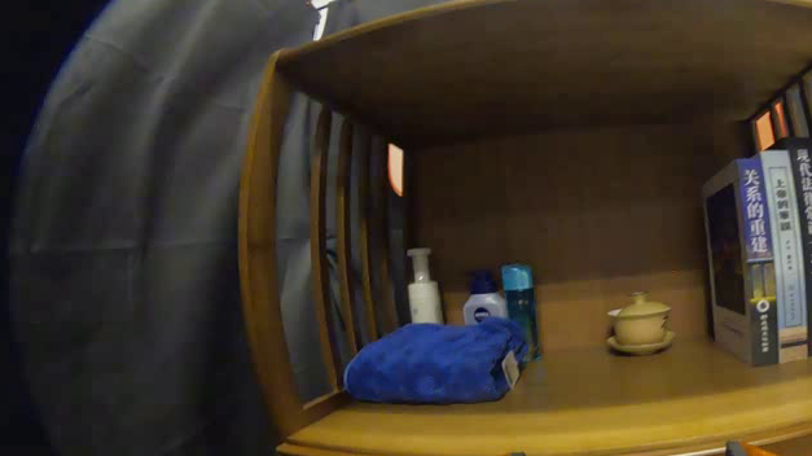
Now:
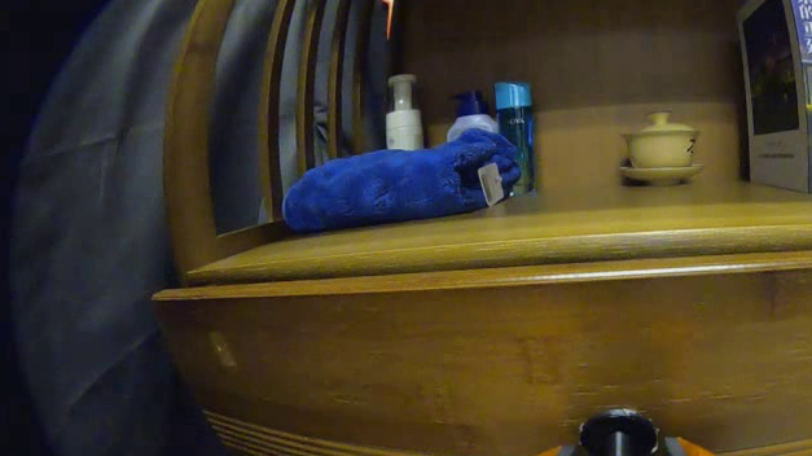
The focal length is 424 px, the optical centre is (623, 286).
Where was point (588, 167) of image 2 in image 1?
[581, 332]
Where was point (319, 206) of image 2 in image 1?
[381, 389]
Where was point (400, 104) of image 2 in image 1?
[420, 276]
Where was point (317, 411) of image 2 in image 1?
out of view
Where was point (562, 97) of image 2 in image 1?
[555, 267]
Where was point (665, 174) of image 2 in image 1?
[644, 348]
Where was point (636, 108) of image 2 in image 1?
[618, 280]
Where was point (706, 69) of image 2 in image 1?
[677, 236]
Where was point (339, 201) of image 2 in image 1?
[400, 388]
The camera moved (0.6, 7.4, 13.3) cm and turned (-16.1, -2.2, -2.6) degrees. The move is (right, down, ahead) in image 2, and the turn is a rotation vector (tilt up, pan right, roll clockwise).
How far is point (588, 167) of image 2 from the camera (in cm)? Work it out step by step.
In image 1: (581, 332)
Lens distortion: too large to triangulate
Depth ≈ 57.4 cm
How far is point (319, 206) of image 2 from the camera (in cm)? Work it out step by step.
In image 1: (381, 389)
Lens distortion: too large to triangulate
Depth ≈ 29.4 cm
